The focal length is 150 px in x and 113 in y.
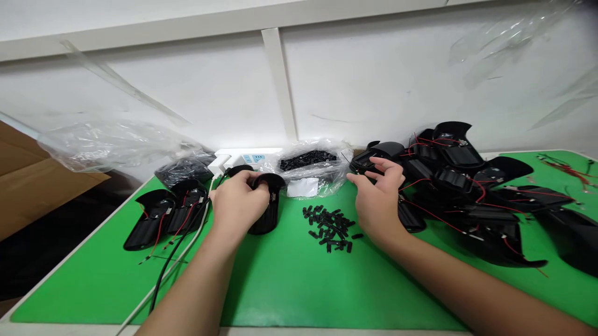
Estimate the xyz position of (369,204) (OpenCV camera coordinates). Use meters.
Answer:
(0.083, 0.059, 0.181)

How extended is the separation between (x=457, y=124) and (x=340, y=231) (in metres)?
0.38

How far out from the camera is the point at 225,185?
21.4cm

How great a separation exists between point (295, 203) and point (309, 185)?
0.06m

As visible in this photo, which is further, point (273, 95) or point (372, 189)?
point (273, 95)

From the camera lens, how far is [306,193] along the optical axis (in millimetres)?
322

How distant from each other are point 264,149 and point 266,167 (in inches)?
4.47

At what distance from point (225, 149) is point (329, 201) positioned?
32.5 centimetres

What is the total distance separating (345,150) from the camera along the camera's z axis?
1.064 feet

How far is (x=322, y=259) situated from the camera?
23.0 cm

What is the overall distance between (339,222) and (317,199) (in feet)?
0.23

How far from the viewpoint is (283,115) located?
0.31 meters

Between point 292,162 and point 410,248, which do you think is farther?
point 292,162

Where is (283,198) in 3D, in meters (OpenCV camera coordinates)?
(-0.041, 0.087, 0.320)

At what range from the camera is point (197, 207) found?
0.30 m

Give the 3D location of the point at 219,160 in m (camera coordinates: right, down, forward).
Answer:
(-0.207, -0.024, 0.367)

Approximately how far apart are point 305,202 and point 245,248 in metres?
0.15

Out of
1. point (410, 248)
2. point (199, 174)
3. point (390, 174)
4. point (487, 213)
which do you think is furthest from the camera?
point (199, 174)

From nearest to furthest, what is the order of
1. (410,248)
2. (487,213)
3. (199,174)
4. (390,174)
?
(410,248), (390,174), (487,213), (199,174)

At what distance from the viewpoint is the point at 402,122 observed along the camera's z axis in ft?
1.16

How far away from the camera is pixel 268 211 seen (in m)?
0.27

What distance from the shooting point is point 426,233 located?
0.25m

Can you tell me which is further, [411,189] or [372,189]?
[411,189]
